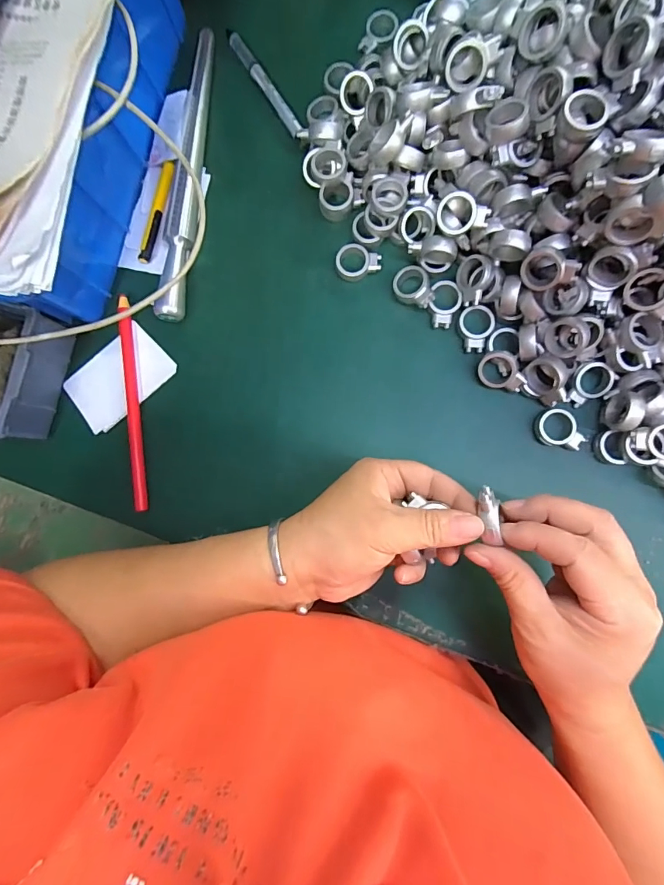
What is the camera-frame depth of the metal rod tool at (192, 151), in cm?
32.8
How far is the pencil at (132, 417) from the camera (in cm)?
33.0
